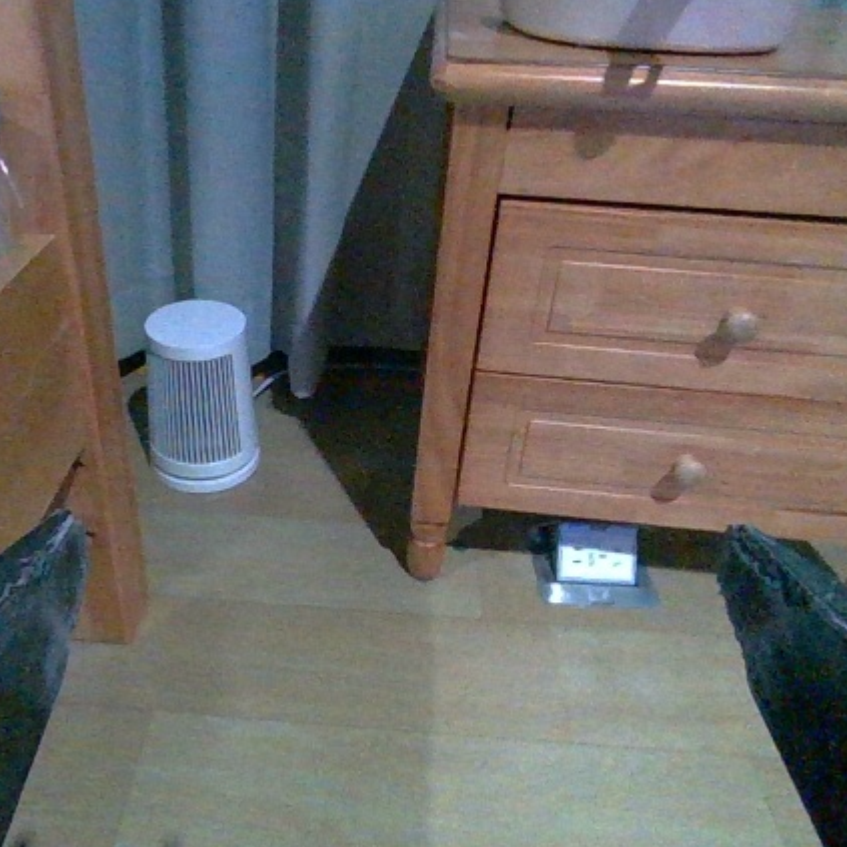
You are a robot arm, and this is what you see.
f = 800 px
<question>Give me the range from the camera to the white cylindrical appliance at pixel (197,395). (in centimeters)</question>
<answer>approx. 86.6 centimeters</answer>
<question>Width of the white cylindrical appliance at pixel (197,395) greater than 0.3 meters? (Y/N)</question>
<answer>N</answer>
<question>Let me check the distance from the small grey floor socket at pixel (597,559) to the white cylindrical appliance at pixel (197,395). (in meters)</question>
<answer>approx. 0.451 meters</answer>
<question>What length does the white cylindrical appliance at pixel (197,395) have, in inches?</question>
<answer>approx. 8.6 inches</answer>
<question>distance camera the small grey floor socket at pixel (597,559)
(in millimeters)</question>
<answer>approx. 809 millimeters</answer>
